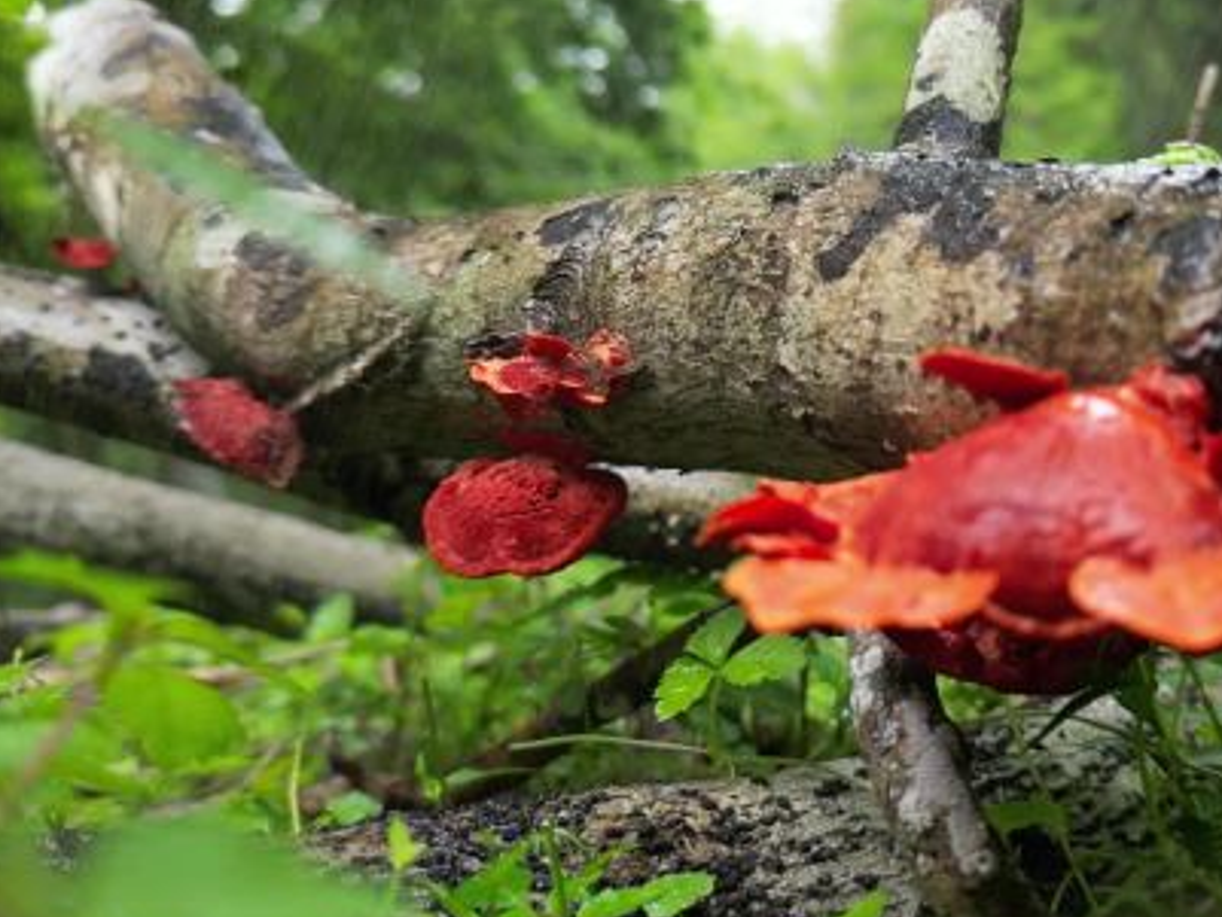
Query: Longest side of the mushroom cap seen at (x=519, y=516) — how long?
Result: 1.4 inches, roughly.
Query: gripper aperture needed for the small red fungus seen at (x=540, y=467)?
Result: It measures about 1.1 inches.
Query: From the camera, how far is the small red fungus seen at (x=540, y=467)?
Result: I'd estimate 12.9 inches.
